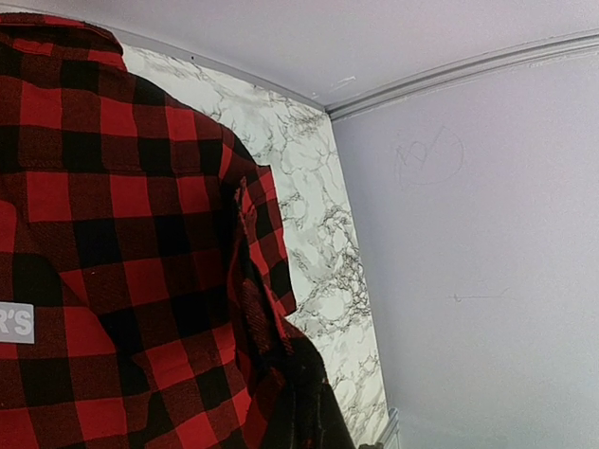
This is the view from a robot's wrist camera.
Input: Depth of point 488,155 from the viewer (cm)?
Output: 53.5 centimetres
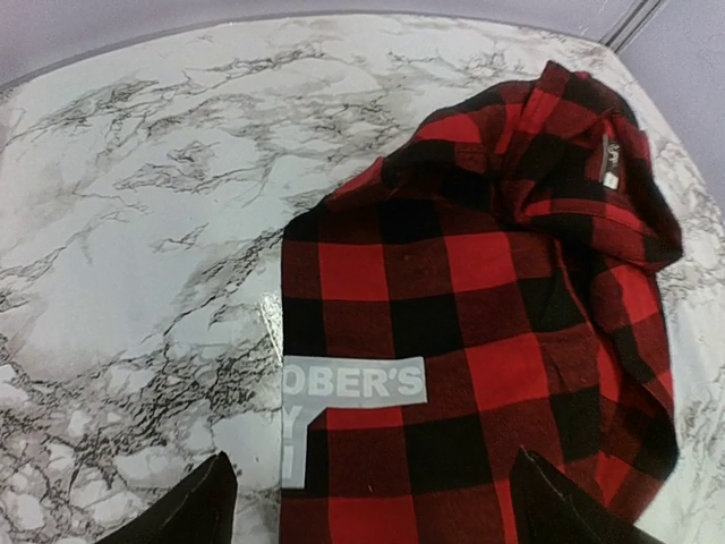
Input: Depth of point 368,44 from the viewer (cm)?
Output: 30.8 centimetres
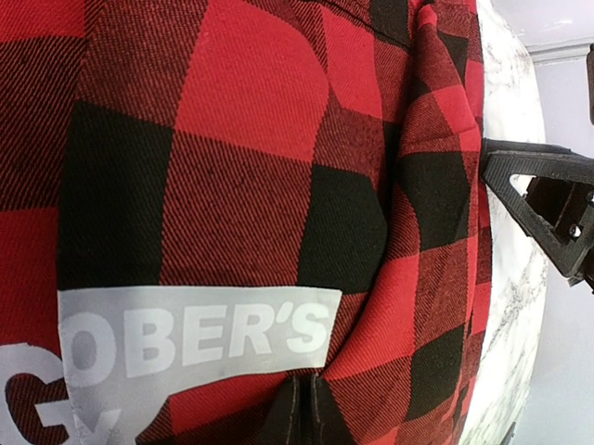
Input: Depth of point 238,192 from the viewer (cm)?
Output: 7.3 centimetres
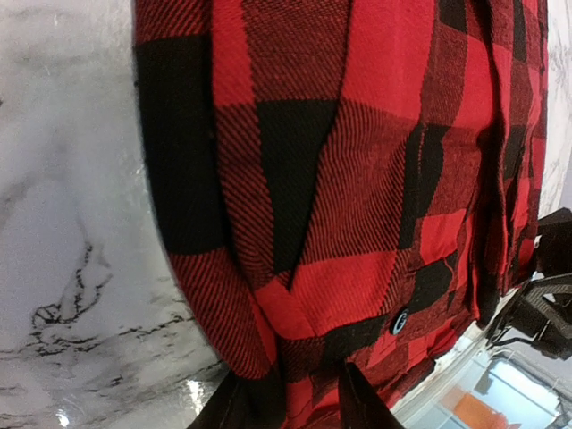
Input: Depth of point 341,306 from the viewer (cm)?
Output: 7.9 centimetres
